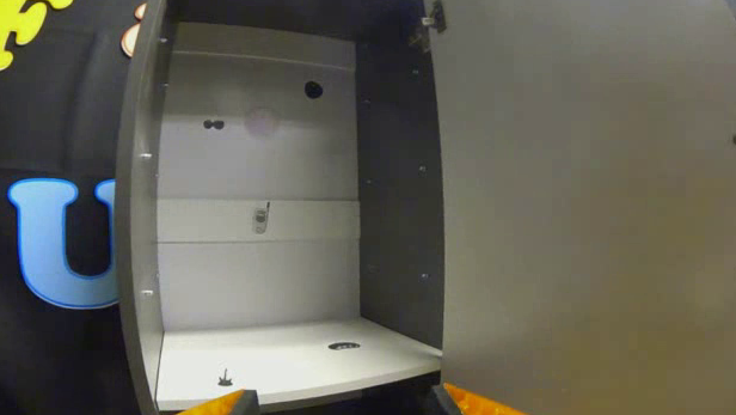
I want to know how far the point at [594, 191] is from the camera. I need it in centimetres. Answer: 27.7 cm
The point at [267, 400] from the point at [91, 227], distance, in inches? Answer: 22.4 in
